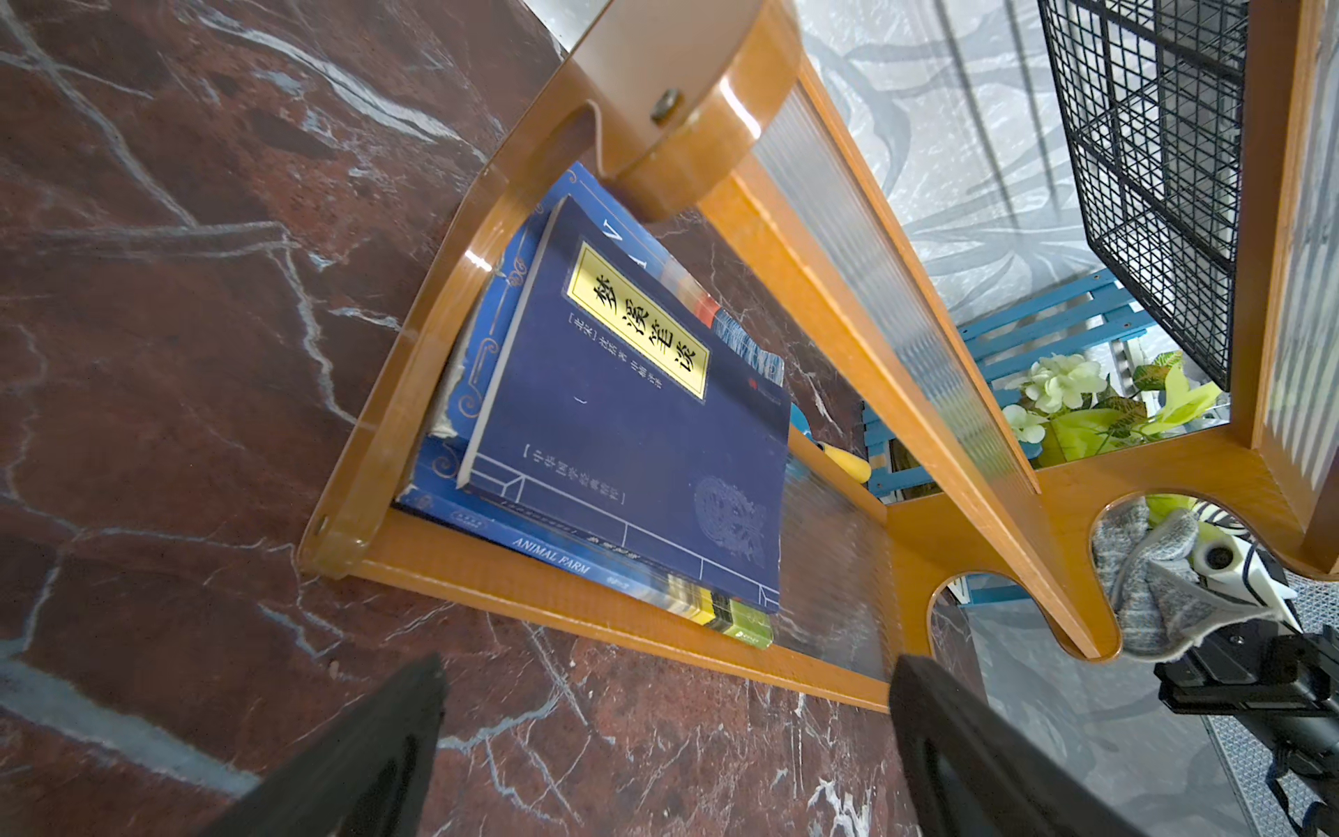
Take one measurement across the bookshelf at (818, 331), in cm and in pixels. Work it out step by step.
Physical span ≈ 31.1 cm
Opposite edges: (818, 80), (818, 695)
Span in pixels = 695 - 80 = 615 px
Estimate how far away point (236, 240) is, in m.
0.161
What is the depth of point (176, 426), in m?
0.135
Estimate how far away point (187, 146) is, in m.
0.159
